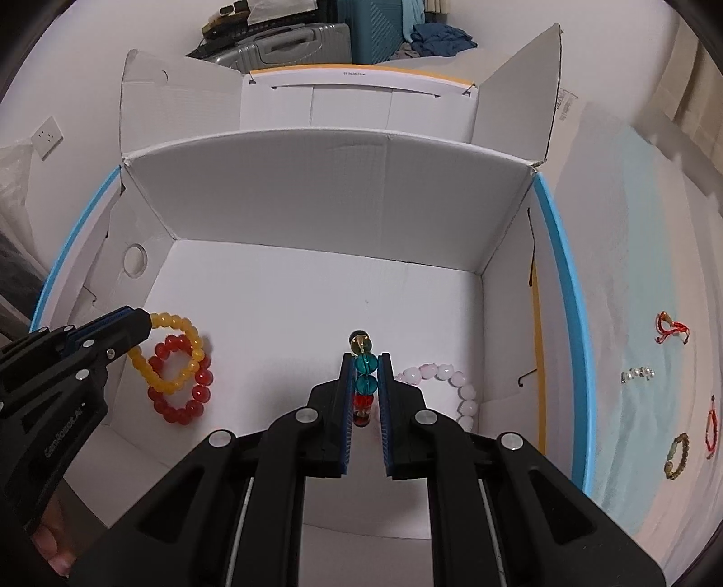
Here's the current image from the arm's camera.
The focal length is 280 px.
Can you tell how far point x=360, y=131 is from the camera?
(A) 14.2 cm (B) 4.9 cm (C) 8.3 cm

A

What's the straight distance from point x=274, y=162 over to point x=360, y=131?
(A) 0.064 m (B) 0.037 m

A

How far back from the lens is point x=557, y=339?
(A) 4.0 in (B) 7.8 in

A

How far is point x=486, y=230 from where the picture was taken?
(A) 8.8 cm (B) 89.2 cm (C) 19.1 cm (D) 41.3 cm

C

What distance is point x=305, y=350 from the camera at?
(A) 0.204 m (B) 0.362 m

A

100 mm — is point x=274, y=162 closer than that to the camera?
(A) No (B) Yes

A

